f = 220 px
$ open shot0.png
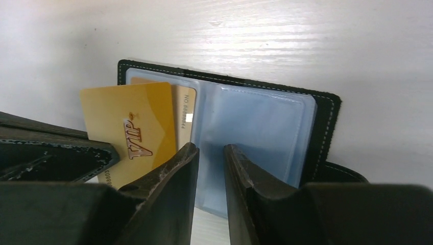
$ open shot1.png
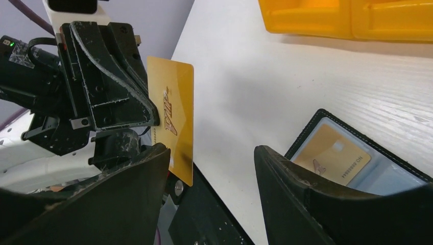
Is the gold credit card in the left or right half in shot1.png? right
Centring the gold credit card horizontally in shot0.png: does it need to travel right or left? right
